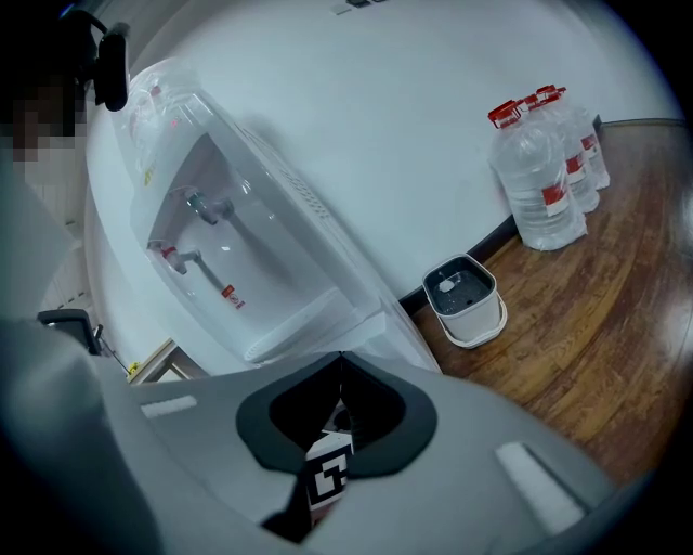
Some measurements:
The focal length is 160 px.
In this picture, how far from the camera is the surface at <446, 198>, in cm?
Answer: ~50.3 cm
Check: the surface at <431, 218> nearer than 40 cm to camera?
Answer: no
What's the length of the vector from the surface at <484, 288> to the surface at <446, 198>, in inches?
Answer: ~13.3 in
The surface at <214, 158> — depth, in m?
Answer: ~0.166 m
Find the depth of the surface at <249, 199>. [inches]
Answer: ~7.6 in
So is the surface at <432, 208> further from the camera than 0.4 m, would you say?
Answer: yes
